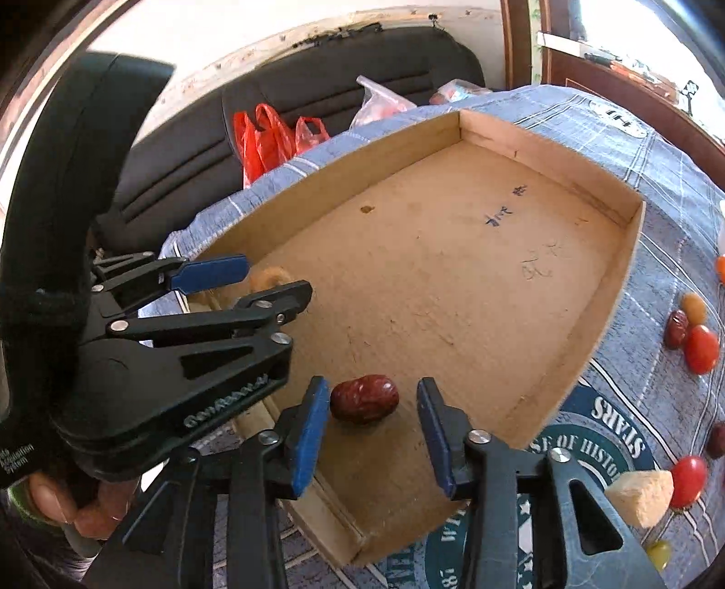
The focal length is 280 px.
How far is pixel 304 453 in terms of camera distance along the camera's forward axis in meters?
0.071

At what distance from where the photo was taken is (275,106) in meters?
0.816

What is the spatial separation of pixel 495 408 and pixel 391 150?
216 millimetres

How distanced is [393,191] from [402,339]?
0.133 metres

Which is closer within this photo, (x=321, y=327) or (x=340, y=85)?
(x=321, y=327)

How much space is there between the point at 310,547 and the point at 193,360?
0.352 ft

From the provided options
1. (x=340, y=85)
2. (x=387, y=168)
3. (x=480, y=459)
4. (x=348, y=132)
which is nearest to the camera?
(x=480, y=459)

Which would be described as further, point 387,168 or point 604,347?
point 387,168

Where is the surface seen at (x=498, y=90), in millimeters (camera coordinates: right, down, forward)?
(623, -977, 946)

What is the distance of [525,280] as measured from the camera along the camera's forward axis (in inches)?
5.92

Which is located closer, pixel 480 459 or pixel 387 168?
pixel 480 459

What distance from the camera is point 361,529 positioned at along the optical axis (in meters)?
0.096

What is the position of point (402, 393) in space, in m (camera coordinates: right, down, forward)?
(0.019, 0.048, 0.131)

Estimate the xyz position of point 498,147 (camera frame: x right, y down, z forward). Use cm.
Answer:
(13.4, -15.0, 23.1)

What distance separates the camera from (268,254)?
0.211m

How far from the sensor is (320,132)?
2.380 ft

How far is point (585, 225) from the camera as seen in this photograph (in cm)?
16.5

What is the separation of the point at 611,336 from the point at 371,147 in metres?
0.226

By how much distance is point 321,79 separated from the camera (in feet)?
2.636

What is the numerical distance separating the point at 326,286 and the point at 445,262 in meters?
0.076

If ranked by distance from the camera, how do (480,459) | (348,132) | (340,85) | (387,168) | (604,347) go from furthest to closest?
(340,85)
(348,132)
(387,168)
(604,347)
(480,459)

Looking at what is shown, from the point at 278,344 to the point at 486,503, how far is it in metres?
0.076

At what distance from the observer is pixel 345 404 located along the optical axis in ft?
0.389
